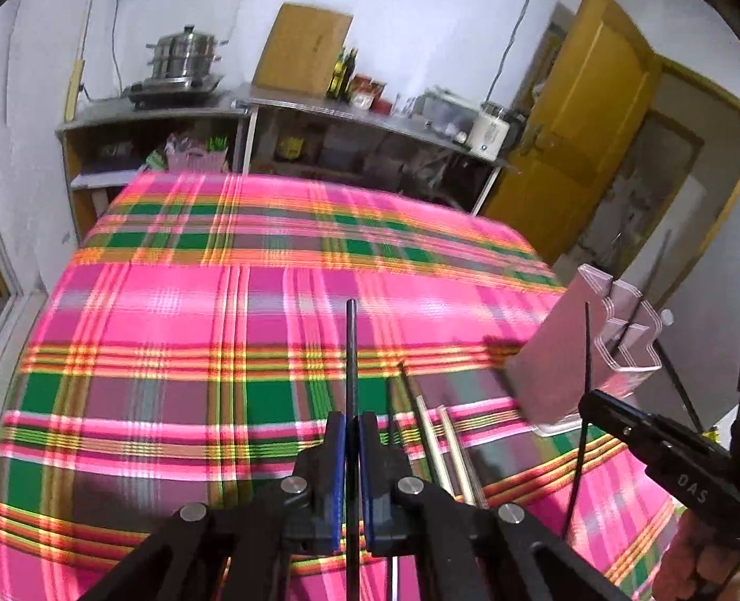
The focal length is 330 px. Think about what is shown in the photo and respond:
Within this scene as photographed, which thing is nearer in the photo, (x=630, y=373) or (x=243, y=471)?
(x=243, y=471)

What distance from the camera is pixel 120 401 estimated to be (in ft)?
0.57

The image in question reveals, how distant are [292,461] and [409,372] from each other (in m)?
0.13

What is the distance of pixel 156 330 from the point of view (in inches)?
8.86

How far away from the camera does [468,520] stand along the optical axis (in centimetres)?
6.1

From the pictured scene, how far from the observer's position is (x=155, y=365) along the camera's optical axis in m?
0.20

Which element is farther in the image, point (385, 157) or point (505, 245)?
point (385, 157)

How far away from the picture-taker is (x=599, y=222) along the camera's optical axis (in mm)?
2936

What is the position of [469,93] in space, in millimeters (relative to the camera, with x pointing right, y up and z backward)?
(530, 1104, -1409)

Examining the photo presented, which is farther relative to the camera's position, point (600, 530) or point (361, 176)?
point (361, 176)

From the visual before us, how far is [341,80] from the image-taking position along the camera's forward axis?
3.971 feet

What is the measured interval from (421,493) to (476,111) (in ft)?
5.06

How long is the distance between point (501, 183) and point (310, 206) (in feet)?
4.22

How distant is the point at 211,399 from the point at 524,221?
1.80 m

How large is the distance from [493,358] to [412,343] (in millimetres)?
98

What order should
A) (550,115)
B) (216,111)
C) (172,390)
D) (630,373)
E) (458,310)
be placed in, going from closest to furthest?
1. (172,390)
2. (630,373)
3. (458,310)
4. (216,111)
5. (550,115)

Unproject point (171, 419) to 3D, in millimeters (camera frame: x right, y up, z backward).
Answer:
(-136, -78, -181)

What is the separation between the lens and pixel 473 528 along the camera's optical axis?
0.194ft

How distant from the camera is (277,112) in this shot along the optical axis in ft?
3.85

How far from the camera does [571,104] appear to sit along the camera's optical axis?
1144mm

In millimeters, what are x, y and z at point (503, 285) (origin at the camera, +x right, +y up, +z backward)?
(200, 26, -458)

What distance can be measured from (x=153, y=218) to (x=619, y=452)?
2.147 ft

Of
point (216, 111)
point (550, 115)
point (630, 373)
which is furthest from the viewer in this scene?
point (550, 115)
